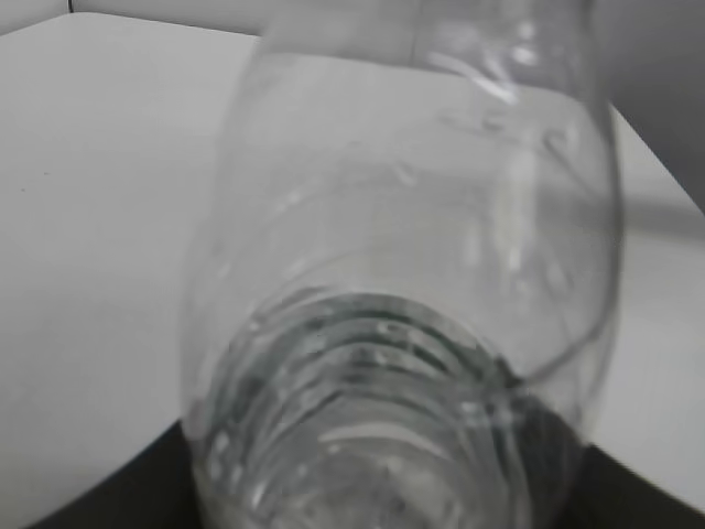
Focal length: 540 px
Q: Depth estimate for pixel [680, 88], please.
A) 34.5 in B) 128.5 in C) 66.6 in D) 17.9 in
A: D)
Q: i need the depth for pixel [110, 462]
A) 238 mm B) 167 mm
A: B)
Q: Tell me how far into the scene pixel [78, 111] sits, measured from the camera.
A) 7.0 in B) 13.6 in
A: B)
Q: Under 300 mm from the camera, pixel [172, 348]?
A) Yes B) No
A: A)
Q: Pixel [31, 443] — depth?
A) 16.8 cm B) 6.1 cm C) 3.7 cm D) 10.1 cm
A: A)
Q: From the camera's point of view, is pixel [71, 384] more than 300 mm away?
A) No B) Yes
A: A)
